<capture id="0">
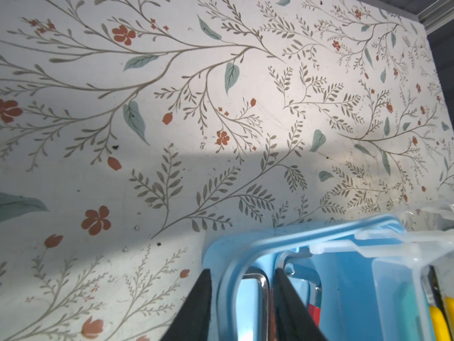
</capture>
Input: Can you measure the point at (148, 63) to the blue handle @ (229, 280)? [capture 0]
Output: approx 16.1 cm
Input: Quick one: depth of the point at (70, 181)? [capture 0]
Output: Looks like 13.2 cm.
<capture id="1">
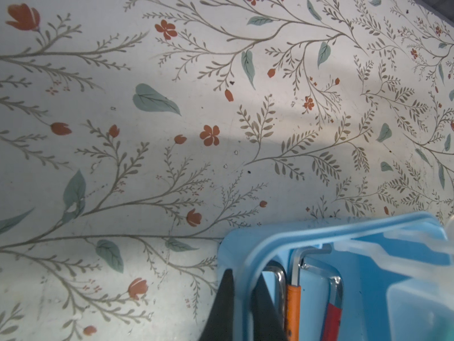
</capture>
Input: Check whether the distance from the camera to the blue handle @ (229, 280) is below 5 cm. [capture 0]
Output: No
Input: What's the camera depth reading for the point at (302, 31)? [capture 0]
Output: Looks like 23.5 cm.
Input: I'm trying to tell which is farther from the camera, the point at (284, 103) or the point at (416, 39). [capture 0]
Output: That would be the point at (416, 39).
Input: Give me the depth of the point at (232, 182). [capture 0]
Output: It's about 17.1 cm away.
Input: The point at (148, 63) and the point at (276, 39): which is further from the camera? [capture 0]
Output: That would be the point at (276, 39).
